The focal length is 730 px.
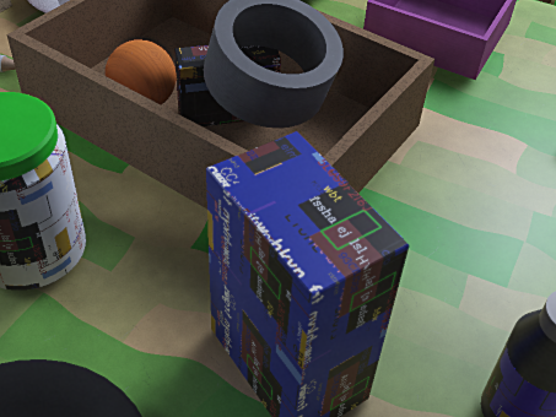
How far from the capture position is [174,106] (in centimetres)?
67.0

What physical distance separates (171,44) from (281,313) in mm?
427

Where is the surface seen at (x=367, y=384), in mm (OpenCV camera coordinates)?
(56, 110, 464)

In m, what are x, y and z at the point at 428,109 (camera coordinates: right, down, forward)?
(0.143, -0.094, 0.688)

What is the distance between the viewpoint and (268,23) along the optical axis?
1.976 feet

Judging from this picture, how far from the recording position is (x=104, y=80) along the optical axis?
576 mm

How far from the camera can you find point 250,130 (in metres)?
0.652

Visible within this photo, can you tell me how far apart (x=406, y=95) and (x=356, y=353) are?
0.257 metres

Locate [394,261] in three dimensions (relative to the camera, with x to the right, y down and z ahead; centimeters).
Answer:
(5.9, 2.7, 37.0)

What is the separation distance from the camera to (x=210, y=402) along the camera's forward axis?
18.77 inches

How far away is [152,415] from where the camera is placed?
0.470 meters

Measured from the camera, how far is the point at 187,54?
61.4 centimetres

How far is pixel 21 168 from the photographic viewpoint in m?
0.449

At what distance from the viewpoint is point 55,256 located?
514 mm
